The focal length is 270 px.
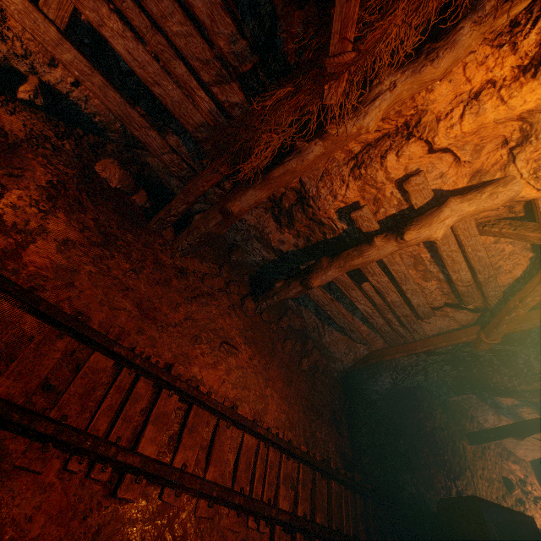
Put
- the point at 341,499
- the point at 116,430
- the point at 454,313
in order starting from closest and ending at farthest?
the point at 116,430 < the point at 341,499 < the point at 454,313

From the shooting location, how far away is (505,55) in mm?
2068

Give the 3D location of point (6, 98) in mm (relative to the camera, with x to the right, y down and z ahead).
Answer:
(-2768, -1802, 2834)

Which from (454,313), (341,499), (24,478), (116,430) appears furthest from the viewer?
(454,313)

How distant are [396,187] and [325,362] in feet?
11.9

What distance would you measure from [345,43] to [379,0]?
34 cm

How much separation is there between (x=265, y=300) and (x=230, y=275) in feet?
2.44

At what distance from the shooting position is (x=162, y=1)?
2301 mm

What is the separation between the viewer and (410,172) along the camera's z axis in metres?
3.24

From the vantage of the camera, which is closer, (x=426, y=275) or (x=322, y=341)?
(x=426, y=275)

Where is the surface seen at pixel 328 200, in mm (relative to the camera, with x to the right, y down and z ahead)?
(787, -948, 3676)

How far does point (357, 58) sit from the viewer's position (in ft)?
6.93

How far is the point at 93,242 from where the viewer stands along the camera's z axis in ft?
9.32

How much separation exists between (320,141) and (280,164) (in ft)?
1.51

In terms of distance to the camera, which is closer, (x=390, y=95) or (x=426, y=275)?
(x=390, y=95)

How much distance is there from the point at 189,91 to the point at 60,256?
2.04m

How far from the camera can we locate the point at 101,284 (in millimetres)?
2721

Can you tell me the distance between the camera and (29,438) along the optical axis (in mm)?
1894

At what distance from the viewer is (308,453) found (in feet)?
13.1

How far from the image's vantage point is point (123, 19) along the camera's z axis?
276cm

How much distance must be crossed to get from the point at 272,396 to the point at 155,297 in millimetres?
2196

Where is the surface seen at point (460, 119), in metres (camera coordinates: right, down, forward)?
(1.76, -1.40, 2.51)

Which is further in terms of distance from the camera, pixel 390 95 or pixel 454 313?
pixel 454 313
